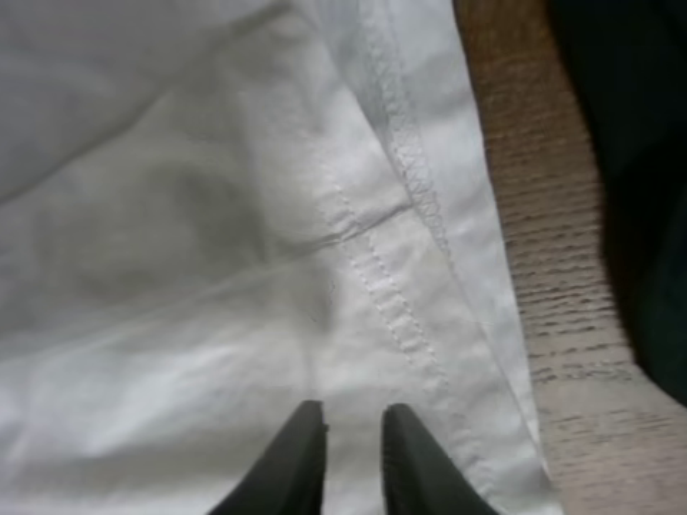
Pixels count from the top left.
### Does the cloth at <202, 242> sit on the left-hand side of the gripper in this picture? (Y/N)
Y

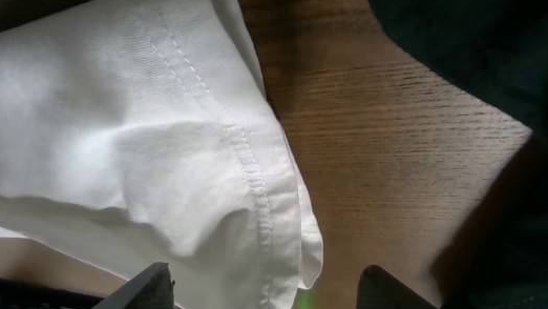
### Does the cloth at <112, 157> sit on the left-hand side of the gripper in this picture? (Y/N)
Y

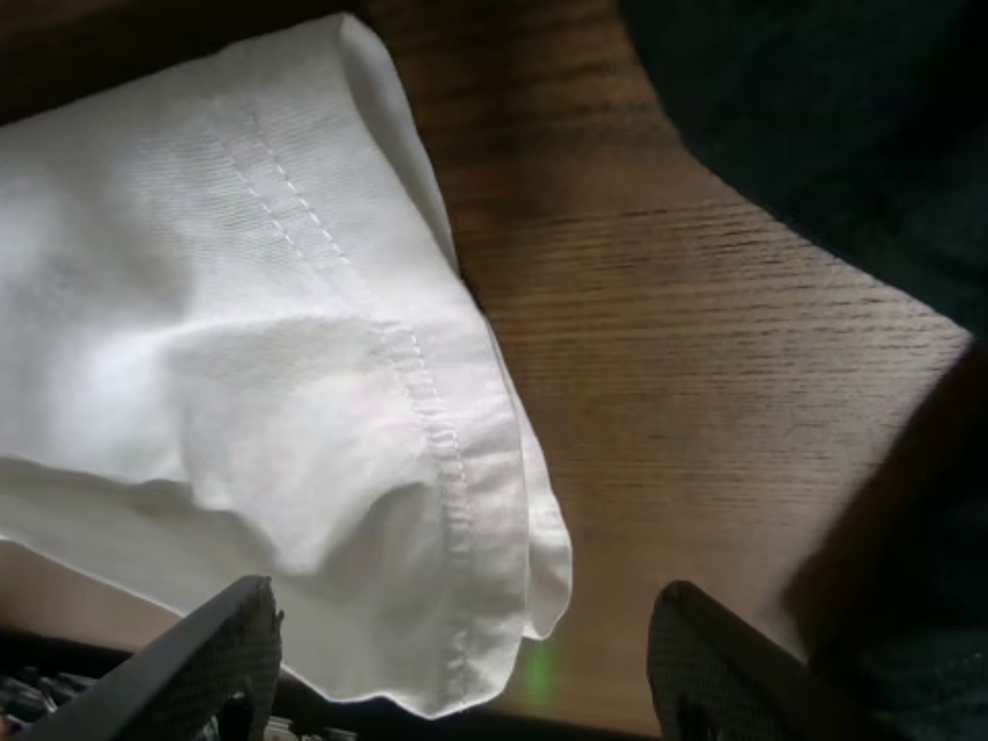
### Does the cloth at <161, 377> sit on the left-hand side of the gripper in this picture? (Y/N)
Y

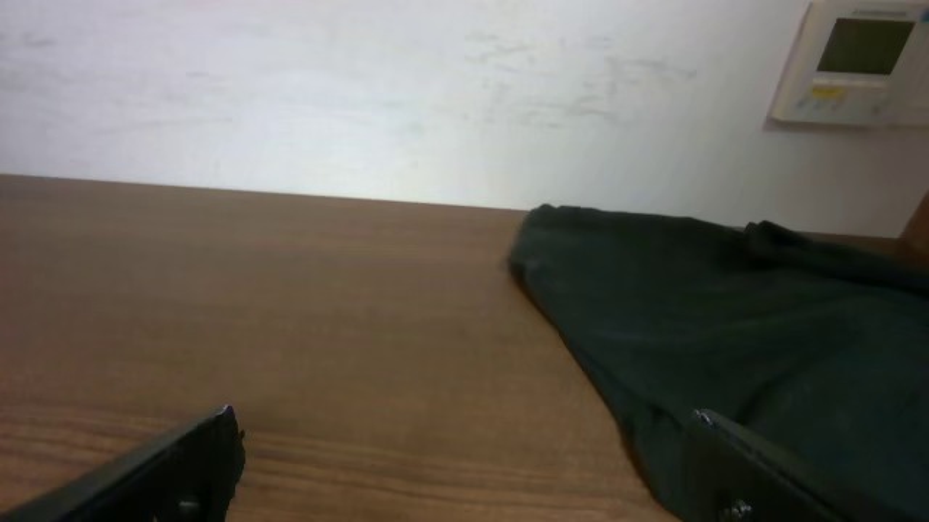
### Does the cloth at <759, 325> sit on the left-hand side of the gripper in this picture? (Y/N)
N

